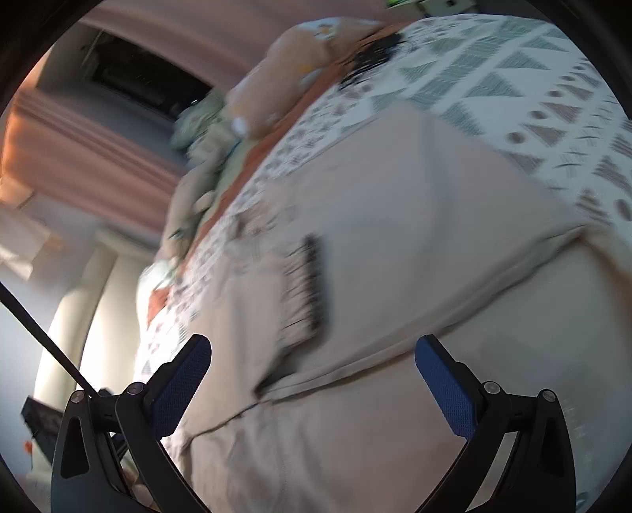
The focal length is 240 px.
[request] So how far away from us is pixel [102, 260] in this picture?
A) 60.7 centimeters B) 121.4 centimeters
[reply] B
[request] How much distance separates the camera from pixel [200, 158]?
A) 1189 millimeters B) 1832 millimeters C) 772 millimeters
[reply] A
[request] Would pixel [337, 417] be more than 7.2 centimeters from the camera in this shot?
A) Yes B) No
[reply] A
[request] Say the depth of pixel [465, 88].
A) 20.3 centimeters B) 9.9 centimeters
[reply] A
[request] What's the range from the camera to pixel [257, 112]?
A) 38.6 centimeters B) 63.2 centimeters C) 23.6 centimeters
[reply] B
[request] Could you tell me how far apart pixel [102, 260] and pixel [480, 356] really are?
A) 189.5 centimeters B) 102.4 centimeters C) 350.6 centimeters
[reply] A
